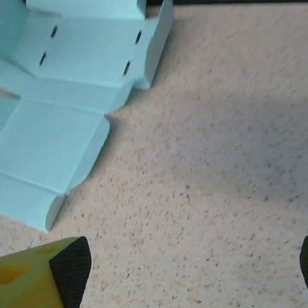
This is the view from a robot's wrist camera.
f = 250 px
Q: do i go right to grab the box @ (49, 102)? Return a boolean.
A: false
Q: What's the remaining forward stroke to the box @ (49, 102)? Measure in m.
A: 0.257 m
